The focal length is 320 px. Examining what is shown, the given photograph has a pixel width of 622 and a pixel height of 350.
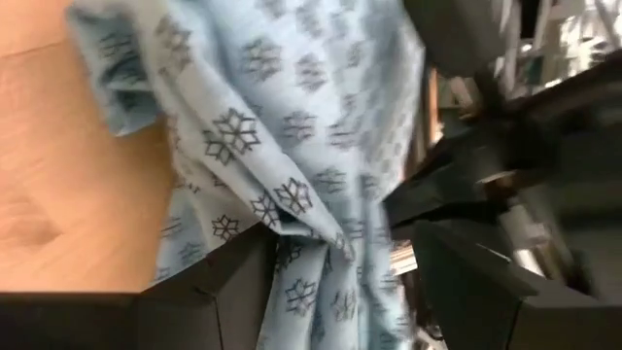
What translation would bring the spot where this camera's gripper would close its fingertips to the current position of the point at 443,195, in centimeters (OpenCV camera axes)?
(5.6, -1.0, 5.0)

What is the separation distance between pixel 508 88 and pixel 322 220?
0.109 metres

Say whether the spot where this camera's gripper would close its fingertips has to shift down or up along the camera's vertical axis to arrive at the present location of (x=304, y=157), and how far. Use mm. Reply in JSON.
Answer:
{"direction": "up", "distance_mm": 26}

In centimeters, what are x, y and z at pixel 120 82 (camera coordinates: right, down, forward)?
(-6.3, -3.2, 10.2)

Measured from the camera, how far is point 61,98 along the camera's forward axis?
105mm

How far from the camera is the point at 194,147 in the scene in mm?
89

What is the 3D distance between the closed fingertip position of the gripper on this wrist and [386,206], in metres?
0.077

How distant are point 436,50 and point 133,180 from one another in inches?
5.53

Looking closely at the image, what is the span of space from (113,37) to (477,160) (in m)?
0.148

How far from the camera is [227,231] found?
0.106m

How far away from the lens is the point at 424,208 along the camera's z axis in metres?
0.169

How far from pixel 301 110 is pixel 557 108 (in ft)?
0.330

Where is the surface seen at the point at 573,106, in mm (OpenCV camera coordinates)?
(98, -27, 117)

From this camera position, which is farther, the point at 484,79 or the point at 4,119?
the point at 484,79

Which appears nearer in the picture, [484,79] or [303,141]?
[303,141]

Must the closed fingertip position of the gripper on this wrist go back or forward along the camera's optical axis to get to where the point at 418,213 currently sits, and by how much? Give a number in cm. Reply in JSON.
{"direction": "forward", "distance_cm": 6.3}

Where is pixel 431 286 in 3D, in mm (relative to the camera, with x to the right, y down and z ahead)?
(35, 32, 92)

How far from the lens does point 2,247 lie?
0.097 metres

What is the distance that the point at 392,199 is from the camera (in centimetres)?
17.7

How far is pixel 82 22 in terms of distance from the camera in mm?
93

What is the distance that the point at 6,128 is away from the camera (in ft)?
0.311

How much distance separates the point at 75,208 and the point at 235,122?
0.077 metres

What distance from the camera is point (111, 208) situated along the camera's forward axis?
12.4 cm

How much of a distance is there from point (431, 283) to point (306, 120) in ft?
0.202
